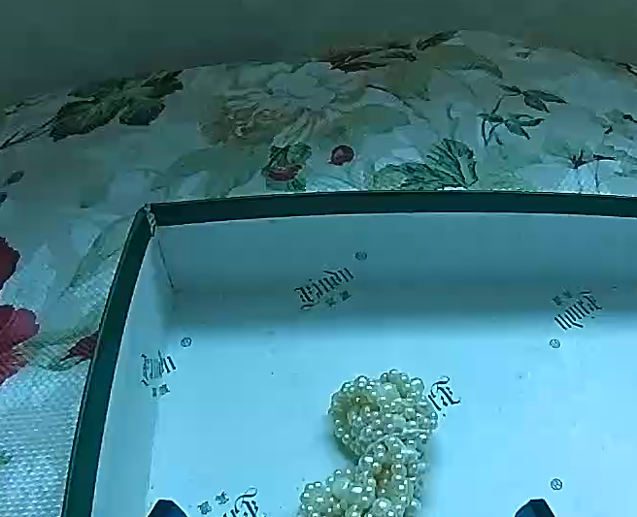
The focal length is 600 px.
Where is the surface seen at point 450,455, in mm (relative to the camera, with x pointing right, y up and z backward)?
(33, -49, -141)

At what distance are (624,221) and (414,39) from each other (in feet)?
0.603

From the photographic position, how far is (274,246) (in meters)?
0.166

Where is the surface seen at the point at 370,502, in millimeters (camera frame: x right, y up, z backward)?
(11, -52, -120)

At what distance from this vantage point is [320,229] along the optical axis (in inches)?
6.40

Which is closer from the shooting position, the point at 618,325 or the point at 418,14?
the point at 618,325

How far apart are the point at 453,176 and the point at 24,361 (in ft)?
0.532

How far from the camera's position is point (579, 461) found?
13.8 cm

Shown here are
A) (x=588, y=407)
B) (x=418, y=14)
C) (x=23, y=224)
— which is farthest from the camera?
(x=418, y=14)

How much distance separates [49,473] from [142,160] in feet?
0.508

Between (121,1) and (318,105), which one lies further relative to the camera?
(121,1)

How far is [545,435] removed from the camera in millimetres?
143

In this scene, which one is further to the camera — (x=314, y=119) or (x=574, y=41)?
(x=574, y=41)

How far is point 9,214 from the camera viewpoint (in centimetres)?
24.4

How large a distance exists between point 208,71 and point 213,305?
18.2cm

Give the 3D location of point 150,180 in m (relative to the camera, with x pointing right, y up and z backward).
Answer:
(-0.071, 0.035, -0.249)

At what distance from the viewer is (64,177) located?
25.8cm

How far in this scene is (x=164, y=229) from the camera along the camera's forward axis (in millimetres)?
161

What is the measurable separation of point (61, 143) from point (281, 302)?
0.173 m

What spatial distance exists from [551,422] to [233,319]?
0.094 metres

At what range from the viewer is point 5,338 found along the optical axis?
0.193 m

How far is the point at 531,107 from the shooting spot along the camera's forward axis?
252 millimetres

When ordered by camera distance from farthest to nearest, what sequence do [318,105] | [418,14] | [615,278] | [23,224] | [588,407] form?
[418,14] > [318,105] > [23,224] > [615,278] > [588,407]
